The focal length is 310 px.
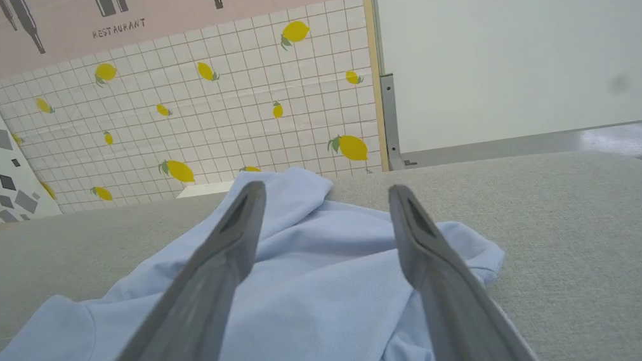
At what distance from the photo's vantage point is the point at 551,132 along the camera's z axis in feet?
3.477

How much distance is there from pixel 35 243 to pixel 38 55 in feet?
2.543

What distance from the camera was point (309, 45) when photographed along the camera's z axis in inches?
32.51

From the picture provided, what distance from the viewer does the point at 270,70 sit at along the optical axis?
0.864m

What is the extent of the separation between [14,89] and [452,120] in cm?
145.9

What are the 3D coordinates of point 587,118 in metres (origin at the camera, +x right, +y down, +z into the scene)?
(0.888, -0.207, 1.026)

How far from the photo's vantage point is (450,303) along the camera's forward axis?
0.230 feet

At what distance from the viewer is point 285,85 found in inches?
34.72

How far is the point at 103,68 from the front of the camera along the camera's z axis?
0.895m

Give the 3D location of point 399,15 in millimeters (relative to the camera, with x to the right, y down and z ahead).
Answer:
(238, -500, 921)

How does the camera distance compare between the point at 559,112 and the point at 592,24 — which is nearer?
the point at 592,24

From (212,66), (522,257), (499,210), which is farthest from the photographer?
(212,66)

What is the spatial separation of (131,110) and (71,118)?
0.231 metres

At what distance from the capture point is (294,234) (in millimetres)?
297

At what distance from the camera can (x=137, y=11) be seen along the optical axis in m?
0.811

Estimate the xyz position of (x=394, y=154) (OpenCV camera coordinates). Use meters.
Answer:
(0.258, -0.092, 1.100)

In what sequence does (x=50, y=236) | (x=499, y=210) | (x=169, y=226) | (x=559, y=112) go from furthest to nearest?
(x=559, y=112) > (x=50, y=236) > (x=169, y=226) > (x=499, y=210)

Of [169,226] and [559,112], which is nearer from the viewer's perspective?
[169,226]

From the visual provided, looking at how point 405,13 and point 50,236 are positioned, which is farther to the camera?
point 405,13

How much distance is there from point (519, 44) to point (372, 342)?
106.5cm

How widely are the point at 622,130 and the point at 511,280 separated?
1.205m

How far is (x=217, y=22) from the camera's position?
81.3cm

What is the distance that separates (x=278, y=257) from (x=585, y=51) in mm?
1156
